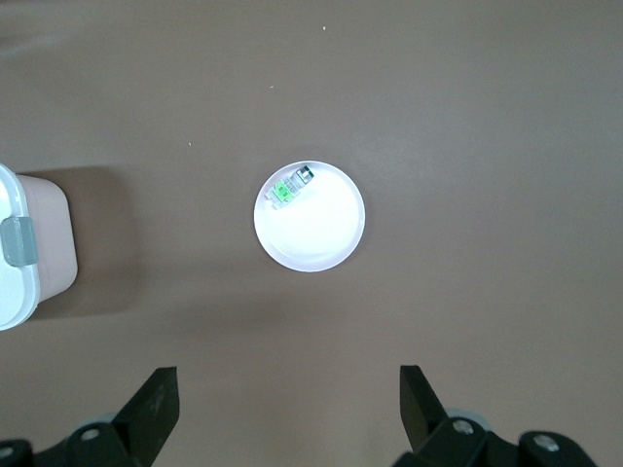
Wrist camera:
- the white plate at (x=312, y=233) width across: 18.6 centimetres
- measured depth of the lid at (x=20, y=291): 50.6 centimetres
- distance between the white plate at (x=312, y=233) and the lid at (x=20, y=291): 42.6 centimetres
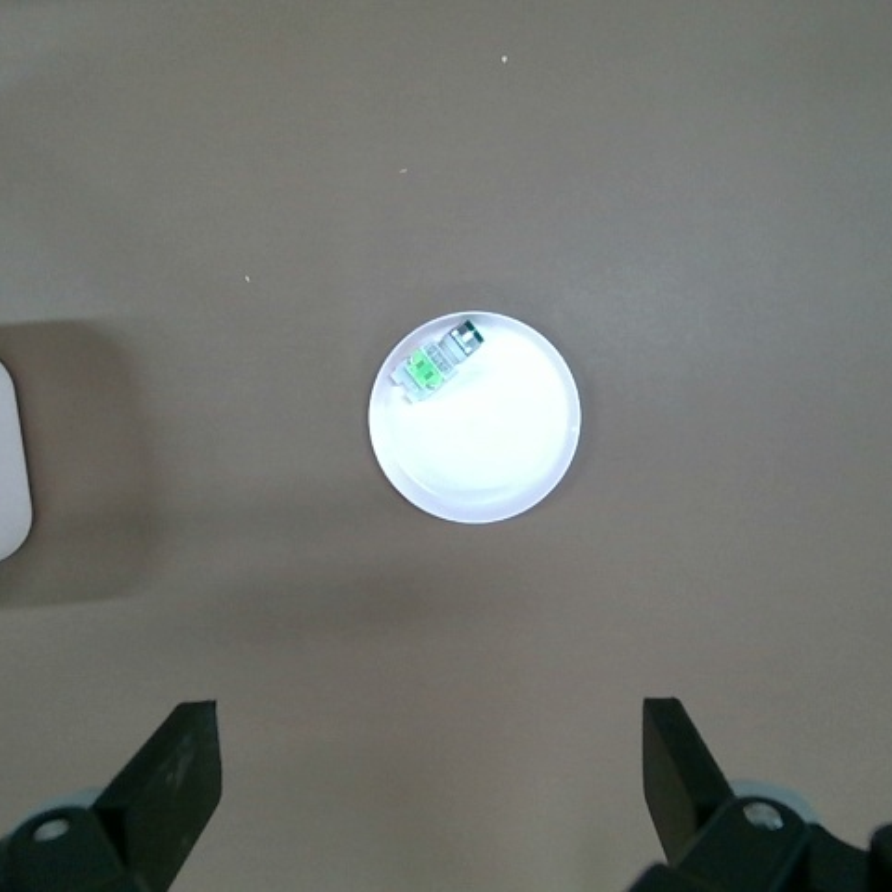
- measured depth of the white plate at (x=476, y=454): 64.5 centimetres
